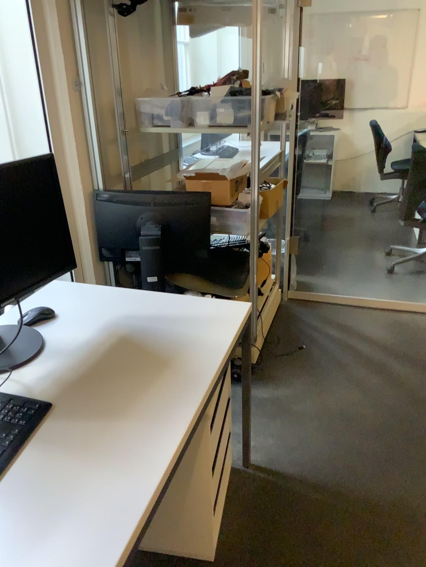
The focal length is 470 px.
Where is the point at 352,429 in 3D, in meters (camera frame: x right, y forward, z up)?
(0.62, 2.06, -0.67)

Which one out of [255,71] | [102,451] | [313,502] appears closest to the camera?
[102,451]

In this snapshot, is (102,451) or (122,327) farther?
(122,327)

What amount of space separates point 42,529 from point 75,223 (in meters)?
1.60

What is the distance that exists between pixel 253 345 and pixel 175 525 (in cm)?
67

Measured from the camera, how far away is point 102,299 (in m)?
1.64

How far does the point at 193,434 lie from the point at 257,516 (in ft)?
1.81

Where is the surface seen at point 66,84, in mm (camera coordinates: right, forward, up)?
(-615, 1990, 818)

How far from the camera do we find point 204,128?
2.31 m

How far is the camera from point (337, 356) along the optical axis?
259cm

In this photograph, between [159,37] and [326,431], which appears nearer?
[326,431]

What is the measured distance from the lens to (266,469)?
186cm

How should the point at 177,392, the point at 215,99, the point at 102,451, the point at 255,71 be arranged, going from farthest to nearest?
the point at 215,99 → the point at 255,71 → the point at 177,392 → the point at 102,451

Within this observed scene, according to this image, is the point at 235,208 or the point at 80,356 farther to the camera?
the point at 235,208

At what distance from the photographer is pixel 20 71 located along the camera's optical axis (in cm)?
201

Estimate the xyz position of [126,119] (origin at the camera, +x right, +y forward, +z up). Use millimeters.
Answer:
(-431, 2371, 796)

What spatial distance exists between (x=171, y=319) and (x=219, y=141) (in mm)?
1535

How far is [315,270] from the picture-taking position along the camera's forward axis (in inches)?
145

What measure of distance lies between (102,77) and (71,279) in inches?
36.9

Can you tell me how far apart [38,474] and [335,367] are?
1845 millimetres

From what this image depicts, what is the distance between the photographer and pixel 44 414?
43.7 inches

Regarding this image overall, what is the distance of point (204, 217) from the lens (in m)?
2.30

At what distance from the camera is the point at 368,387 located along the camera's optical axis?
91.6 inches
